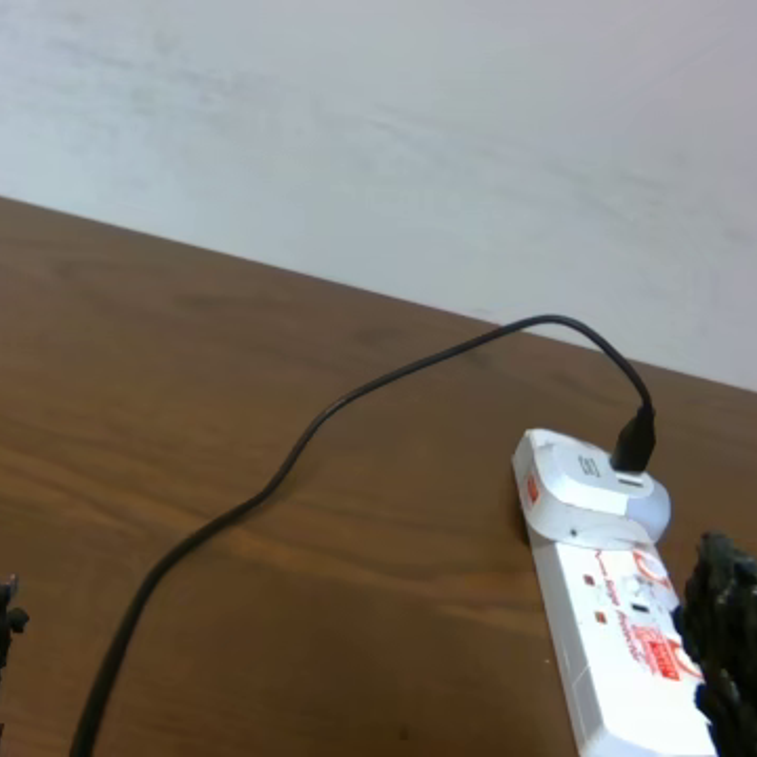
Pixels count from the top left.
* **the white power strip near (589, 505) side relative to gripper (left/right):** right
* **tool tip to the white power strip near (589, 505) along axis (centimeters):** 20.0
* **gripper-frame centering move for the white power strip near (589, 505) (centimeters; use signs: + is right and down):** (12.6, 12.1)
